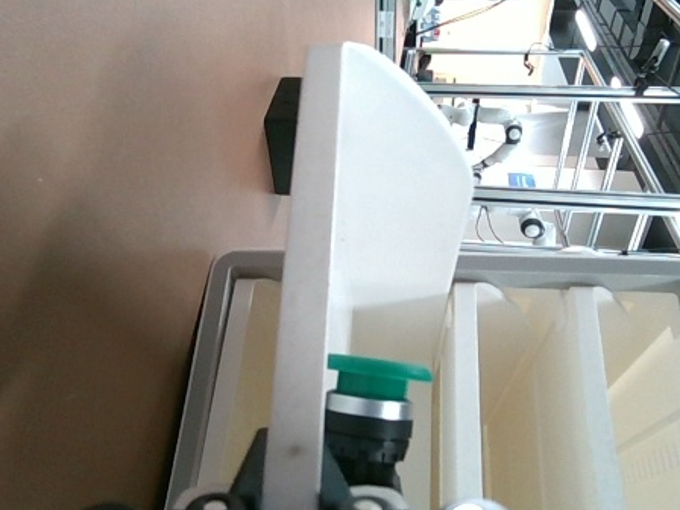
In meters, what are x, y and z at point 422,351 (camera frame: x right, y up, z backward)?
(0.050, -0.059, -0.359)

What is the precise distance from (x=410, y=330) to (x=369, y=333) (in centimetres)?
2.5

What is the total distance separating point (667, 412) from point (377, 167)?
0.811 ft

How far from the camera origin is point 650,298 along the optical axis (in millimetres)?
353

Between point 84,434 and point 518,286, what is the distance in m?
0.250

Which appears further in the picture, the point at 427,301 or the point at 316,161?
the point at 427,301

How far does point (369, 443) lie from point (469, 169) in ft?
0.443

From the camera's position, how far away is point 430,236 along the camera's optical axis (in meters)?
0.290

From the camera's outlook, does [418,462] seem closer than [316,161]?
No

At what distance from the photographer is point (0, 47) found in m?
0.171

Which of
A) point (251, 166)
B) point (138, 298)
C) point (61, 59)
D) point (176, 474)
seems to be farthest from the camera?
point (251, 166)

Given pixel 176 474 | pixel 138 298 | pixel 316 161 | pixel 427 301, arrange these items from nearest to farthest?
pixel 316 161
pixel 138 298
pixel 176 474
pixel 427 301

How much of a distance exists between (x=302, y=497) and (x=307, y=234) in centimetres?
6.2

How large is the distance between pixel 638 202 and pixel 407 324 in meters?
1.376

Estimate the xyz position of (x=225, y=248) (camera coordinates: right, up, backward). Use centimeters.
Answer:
(-7.5, 0.4, -38.6)

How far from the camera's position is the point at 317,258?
14.7cm

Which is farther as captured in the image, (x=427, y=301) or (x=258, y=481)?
(x=427, y=301)

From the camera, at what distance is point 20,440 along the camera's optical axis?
190 mm

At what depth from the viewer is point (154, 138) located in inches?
10.79

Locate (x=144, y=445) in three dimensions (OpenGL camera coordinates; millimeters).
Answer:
(-95, -92, -281)

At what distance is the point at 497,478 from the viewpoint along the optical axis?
0.467 m

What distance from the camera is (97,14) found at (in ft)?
0.724

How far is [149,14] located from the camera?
0.262 meters
